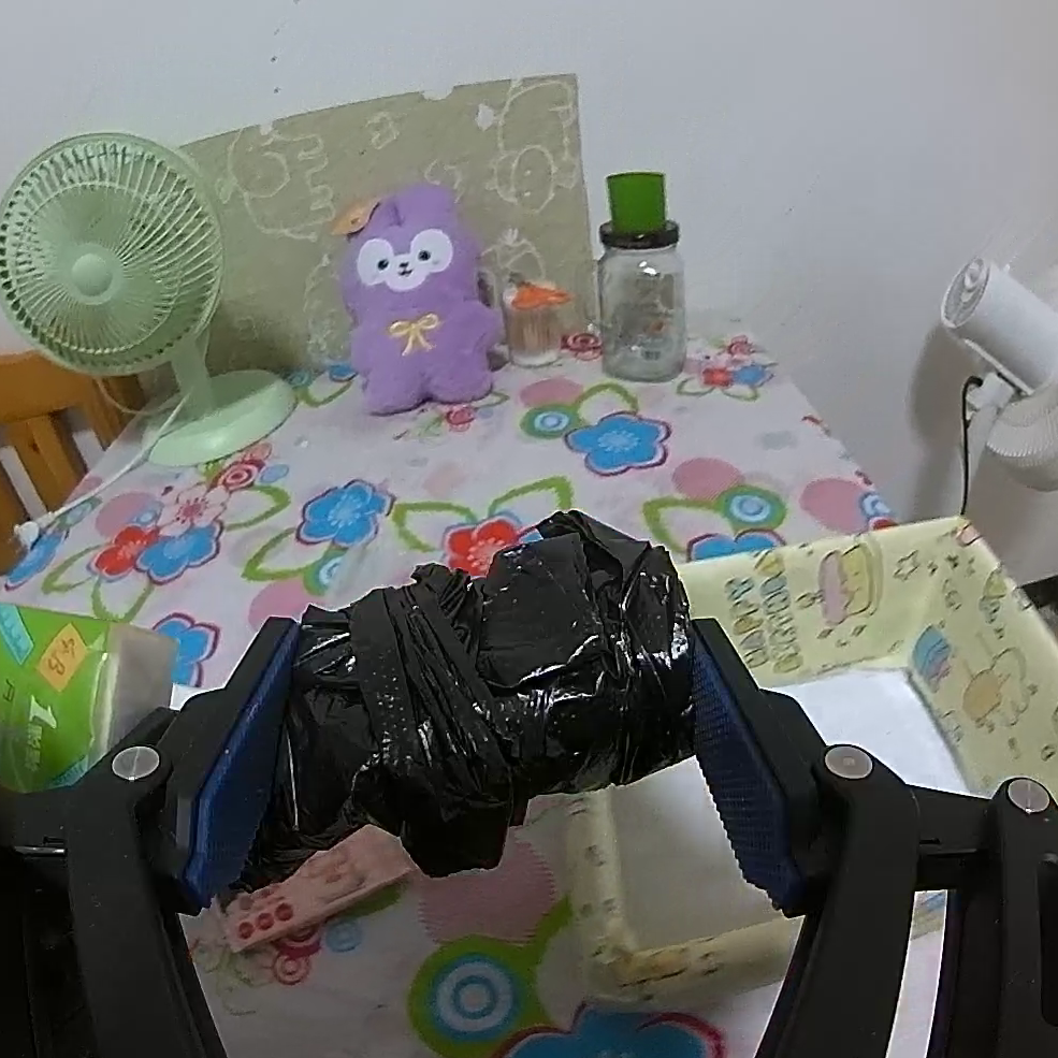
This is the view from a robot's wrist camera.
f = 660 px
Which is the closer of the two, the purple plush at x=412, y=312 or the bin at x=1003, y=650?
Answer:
The closer one is the bin.
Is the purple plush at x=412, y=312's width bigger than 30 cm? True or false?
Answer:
False
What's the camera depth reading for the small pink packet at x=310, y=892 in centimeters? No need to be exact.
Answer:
24 cm, roughly.
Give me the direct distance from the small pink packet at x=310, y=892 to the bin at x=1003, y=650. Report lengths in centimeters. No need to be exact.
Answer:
That's roughly 31 cm.
